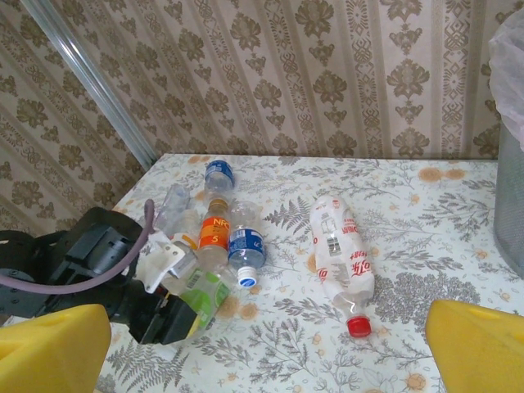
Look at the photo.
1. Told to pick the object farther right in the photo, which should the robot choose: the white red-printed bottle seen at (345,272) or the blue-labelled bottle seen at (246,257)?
the white red-printed bottle
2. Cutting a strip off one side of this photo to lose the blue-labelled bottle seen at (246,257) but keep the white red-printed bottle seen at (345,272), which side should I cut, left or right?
left
